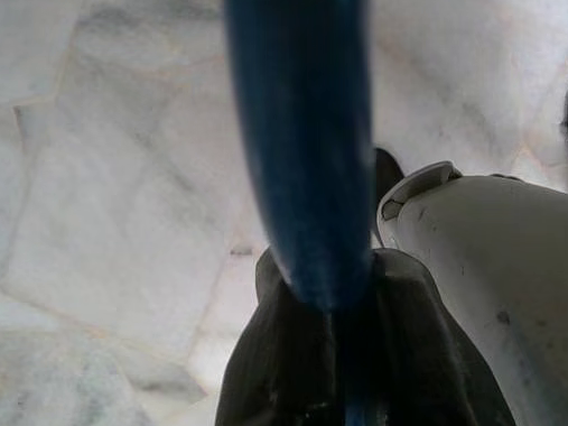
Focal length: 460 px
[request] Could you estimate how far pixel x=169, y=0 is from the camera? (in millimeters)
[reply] Around 626 millimeters.
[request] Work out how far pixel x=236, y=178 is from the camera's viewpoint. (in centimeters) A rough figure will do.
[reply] Around 65 centimeters.
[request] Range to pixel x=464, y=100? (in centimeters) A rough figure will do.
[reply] Around 59 centimeters.
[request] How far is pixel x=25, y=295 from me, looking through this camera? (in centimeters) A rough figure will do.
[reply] Around 73 centimeters.
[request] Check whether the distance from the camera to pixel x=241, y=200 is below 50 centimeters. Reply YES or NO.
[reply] NO.
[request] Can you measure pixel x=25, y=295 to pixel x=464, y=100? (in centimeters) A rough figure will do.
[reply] Around 72 centimeters.
